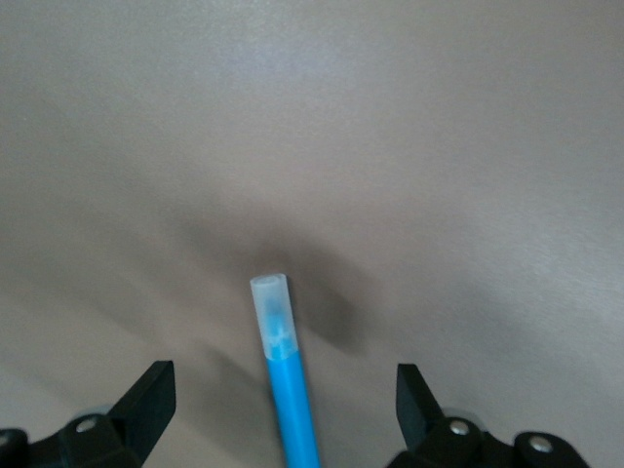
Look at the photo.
Question: Distance of the blue marker seen at (285, 375) from the lens in m? Roughly is fine. Tell me briefly.
Answer: 0.17 m from the camera.

Question: Depth estimate for the spot at pixel (302, 353), please. (Unit: m) Roughly is fine. Tell me briefly.
Answer: It's roughly 0.18 m from the lens.

Question: What depth does the camera see the spot at pixel (407, 43) at in m? Roughly is fine. Tell me briefly.
Answer: 0.15 m, roughly.

Question: What's the length of the vector from the spot at pixel (492, 172) to the blue marker seen at (285, 375) in m? Roughly is fine. Tell me briefly.
Answer: Just about 0.12 m.

